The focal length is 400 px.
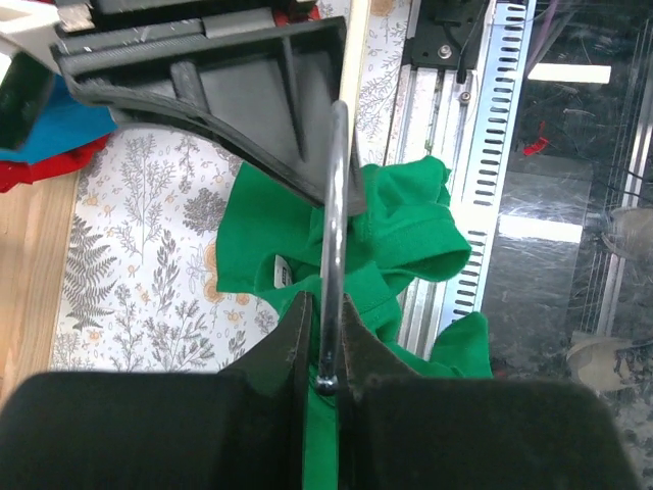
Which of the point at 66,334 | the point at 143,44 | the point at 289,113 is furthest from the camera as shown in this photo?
the point at 66,334

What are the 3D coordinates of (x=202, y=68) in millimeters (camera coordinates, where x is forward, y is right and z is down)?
(150, -48, -69)

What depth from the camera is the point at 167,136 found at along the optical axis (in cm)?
51.1

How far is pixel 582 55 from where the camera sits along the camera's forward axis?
0.408 m

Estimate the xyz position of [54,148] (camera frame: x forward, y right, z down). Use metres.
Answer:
(0.484, -0.339, -0.126)

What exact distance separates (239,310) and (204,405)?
472mm

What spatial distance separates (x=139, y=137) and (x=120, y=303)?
22.2 cm

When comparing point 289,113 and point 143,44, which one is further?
point 289,113

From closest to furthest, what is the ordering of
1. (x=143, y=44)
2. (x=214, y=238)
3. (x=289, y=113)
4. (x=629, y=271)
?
(x=143, y=44) < (x=289, y=113) < (x=629, y=271) < (x=214, y=238)

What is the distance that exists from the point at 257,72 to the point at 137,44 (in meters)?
0.044

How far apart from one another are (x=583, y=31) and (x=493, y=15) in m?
0.092

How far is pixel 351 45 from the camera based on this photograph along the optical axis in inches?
5.12

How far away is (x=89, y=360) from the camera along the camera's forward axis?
536 mm

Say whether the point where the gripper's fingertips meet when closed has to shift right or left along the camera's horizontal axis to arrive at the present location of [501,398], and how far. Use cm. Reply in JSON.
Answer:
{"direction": "right", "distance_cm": 1.8}

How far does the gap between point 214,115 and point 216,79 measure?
1.4 cm

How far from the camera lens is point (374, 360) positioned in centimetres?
8.4

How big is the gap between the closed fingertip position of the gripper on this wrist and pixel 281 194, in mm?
306

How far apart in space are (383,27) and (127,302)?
470 mm

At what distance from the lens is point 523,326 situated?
0.421 metres

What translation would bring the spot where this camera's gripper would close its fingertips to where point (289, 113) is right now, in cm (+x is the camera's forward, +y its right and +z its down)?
(1.5, -1.3, -7.5)

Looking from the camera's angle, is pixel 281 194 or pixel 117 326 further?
pixel 117 326

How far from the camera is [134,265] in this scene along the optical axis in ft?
1.711

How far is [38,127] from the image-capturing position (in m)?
0.477

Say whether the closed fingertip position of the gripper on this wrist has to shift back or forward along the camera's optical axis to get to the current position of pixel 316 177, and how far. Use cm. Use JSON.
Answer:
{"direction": "forward", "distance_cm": 2.3}

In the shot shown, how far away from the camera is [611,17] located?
0.403m

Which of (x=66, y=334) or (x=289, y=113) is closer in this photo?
(x=289, y=113)

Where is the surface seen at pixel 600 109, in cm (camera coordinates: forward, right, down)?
(40.5, 28.0, -14.5)
